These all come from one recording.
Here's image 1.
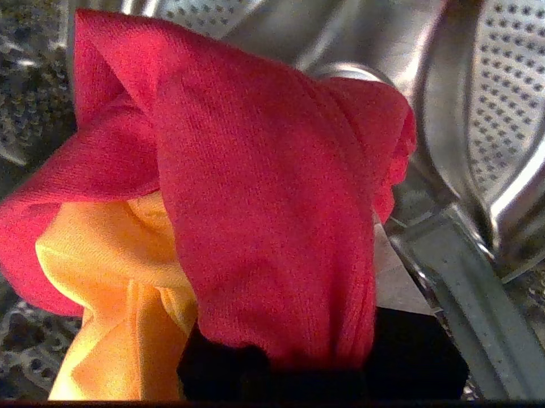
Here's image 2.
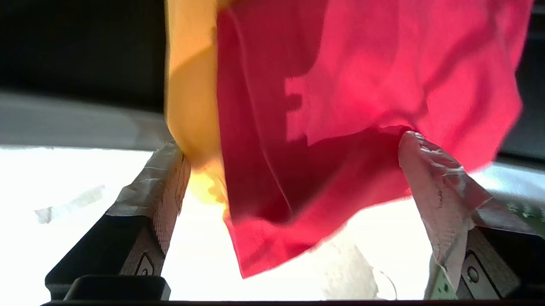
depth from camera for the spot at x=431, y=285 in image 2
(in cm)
63.0 centimetres
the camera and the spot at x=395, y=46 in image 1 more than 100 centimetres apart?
nope
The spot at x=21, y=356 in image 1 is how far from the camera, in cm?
38.5 centimetres
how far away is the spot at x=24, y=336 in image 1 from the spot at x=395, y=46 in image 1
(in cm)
53.9 centimetres
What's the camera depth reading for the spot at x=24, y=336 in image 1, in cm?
39.6 centimetres
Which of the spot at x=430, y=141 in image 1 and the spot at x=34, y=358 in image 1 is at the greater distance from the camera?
the spot at x=430, y=141 in image 1
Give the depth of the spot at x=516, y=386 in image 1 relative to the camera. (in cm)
35.6 centimetres
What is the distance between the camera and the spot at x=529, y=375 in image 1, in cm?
35.9 centimetres
